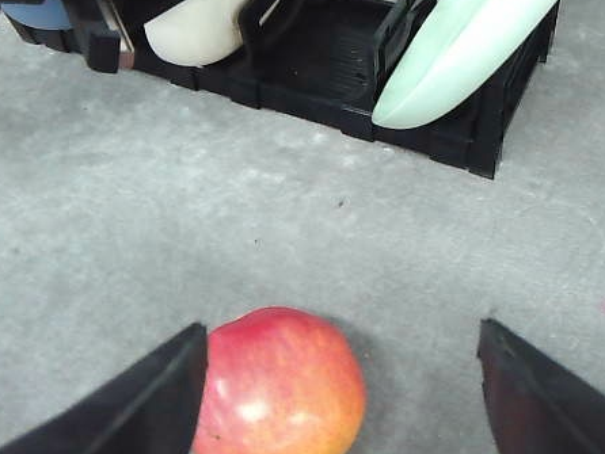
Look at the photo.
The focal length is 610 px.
Query: Estimate depth: the spot at [221, 46]. Measure in inches.
Result: 15.7 in.
Query: The spot at [556, 258] is how far from the spot at [345, 400]? Measure in inches.
Result: 6.1 in.
Query: Is the spot at [316, 182] more distant from the camera than 20 in? Write 1 for yes and 0 for no.
Result: 0
Query: Of the two, the spot at [345, 400] and the spot at [64, 132], which one is farther back?
Result: The spot at [64, 132].
Query: what depth is the spot at [361, 382] at
Measure in inches.
Result: 10.5 in.
Query: Report the depth value at the spot at [262, 395]. Measure in inches.
Result: 9.5 in.
